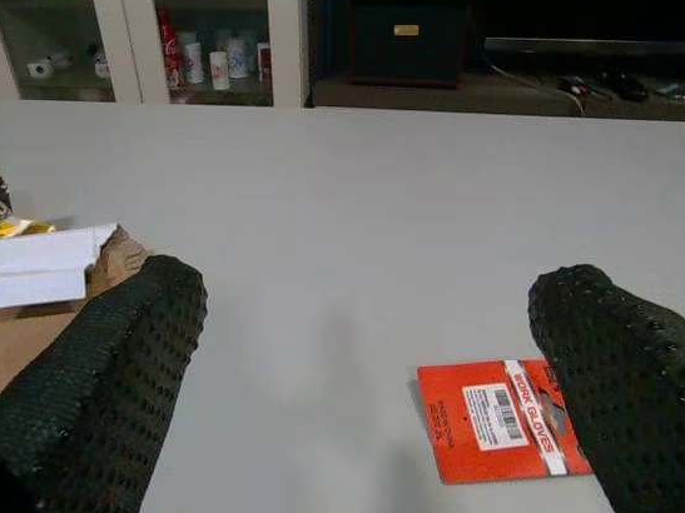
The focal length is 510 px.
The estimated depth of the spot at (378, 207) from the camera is 36.7 centimetres.
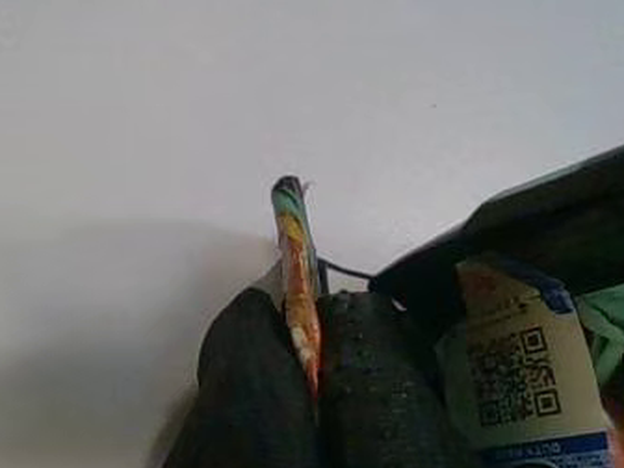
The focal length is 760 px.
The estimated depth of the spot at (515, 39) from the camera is 17.4 centimetres.
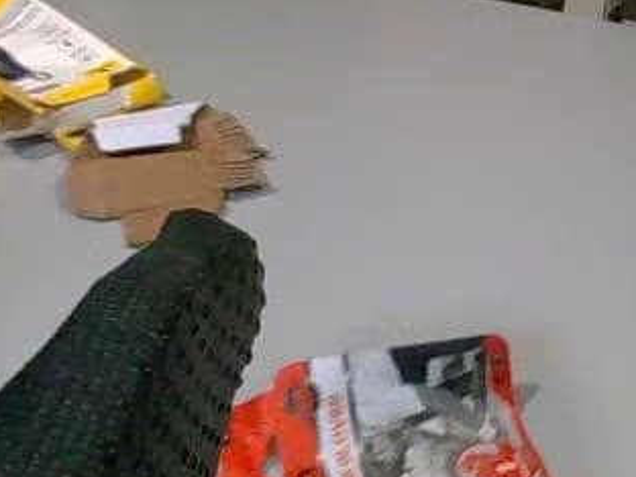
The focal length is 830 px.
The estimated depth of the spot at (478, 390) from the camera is 28.4 centimetres.
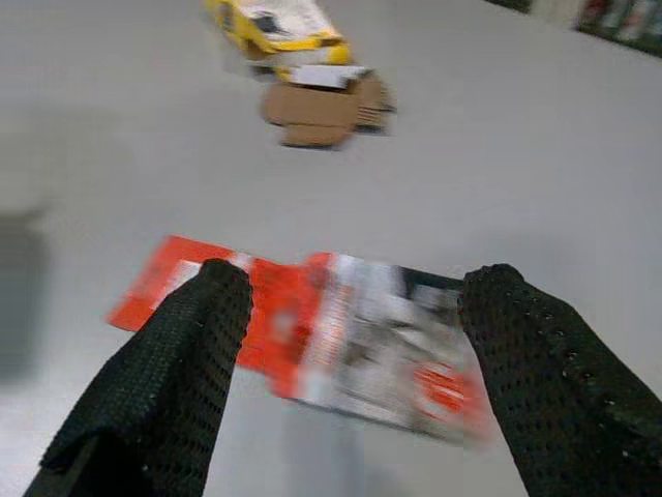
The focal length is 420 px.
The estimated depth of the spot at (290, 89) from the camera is 33.3 centimetres.
